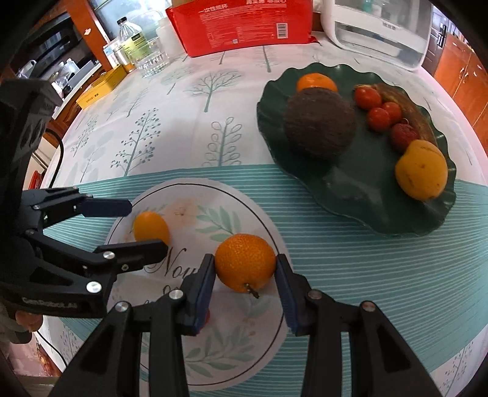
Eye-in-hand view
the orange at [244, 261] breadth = 38 millimeters
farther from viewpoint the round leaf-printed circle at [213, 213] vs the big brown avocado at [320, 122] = the round leaf-printed circle
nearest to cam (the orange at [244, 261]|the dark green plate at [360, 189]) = the orange
